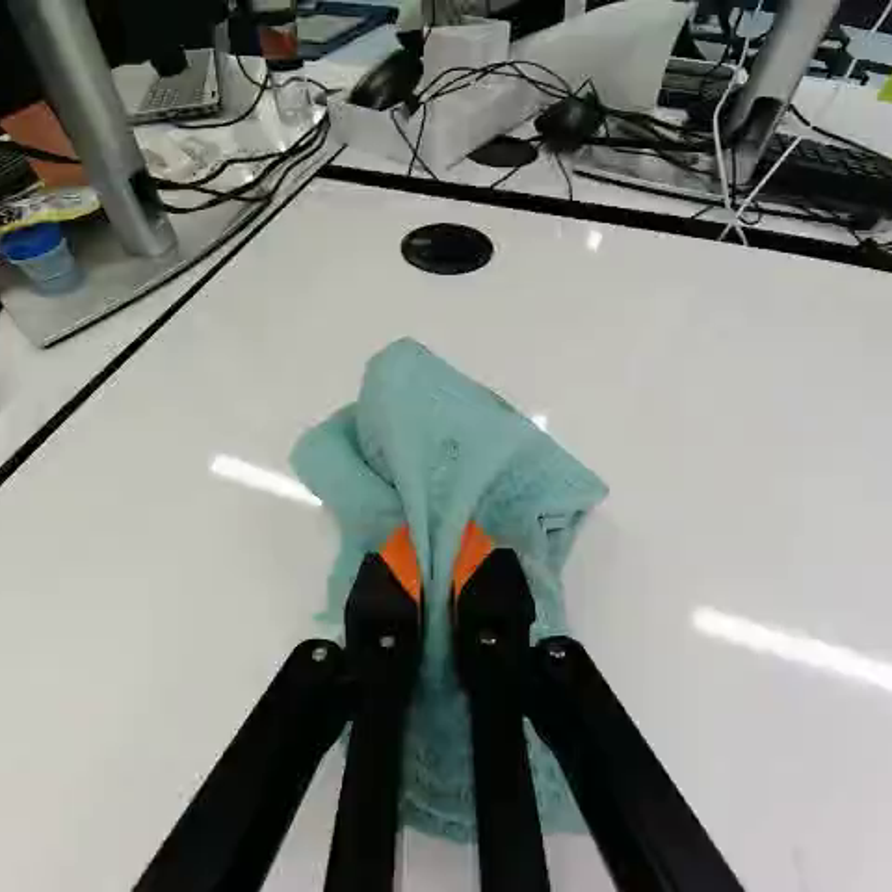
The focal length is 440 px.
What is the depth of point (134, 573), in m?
0.220
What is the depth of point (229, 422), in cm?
27.7
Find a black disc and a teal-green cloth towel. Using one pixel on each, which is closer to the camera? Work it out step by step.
Black disc: at (446, 249), depth ≈ 39.6 cm
Teal-green cloth towel: at (430, 454), depth ≈ 18.5 cm
Depths: 18.5 < 39.6
Closer: teal-green cloth towel
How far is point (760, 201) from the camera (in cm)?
43.3
